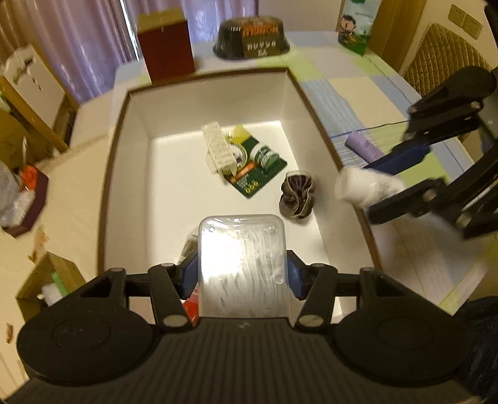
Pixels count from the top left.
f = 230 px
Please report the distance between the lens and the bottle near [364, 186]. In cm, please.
The camera is 12.7 cm from the bottle near [364, 186].
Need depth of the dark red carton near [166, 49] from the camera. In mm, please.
It's about 399 mm away.
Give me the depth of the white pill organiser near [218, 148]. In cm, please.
I'd say 31.7 cm.
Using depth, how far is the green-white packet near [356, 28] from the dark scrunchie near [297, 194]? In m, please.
Around 0.594 m.
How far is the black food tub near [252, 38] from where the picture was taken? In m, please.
Its depth is about 0.467 m.
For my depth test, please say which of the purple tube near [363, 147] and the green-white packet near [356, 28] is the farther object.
I think the green-white packet.
